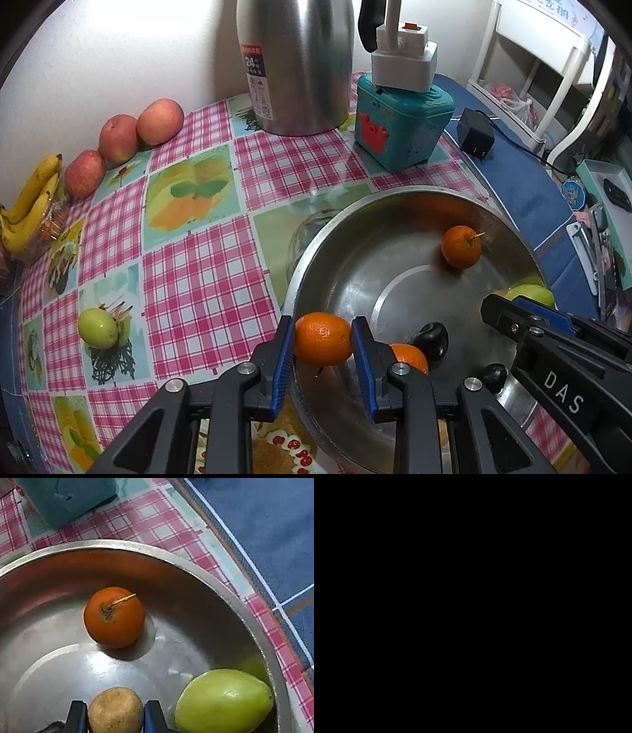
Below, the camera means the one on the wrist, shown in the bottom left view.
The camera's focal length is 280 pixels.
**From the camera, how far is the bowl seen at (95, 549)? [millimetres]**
174 mm

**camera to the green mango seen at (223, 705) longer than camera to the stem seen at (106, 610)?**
no

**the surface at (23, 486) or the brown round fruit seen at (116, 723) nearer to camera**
the brown round fruit seen at (116, 723)

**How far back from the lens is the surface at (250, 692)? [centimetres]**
12.3 cm

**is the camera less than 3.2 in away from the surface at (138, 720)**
no

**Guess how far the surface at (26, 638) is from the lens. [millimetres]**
182 mm

